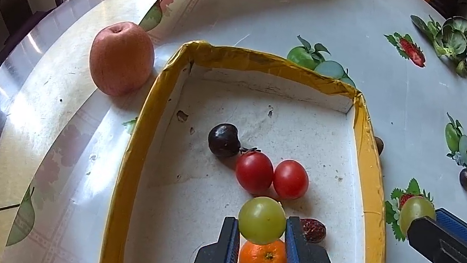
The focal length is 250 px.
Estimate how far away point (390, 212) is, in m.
0.23
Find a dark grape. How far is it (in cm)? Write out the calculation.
Location: (224, 141)
Edges: (219, 124), (227, 157)
Size in pixels = √((227 - 219)² + (157 - 124)²) = 34 px
True size ≈ 2.7 cm
Distance from the camera = focal length × true size / size in pixels = 250 × 2.7 / 34 = 19.9 cm
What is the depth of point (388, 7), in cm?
35.6
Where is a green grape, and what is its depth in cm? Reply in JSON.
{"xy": [262, 221], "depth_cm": 11.2}
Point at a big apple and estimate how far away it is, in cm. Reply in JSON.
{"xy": [122, 59], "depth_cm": 18.9}
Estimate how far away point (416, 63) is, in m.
0.33
